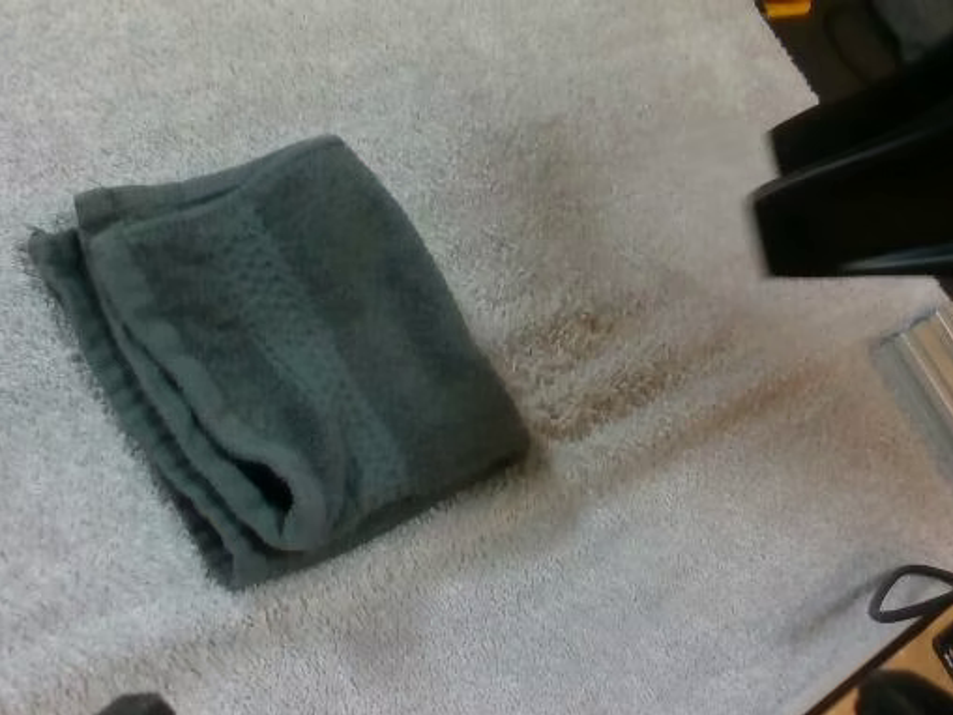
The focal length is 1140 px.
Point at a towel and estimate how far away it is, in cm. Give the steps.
Location: (272, 335)
Endpoints: (189, 181), (381, 529)
Span in the image = √((381 − 189)² + (529 − 181)²) = 397 px
True span ≈ 15.6 cm
Depth = focal length × true span ÷ span in the image = 1140 × 15.6 ÷ 397 = 44.8 cm
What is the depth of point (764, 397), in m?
0.554
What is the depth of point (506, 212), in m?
0.523
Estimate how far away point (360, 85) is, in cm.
51.2
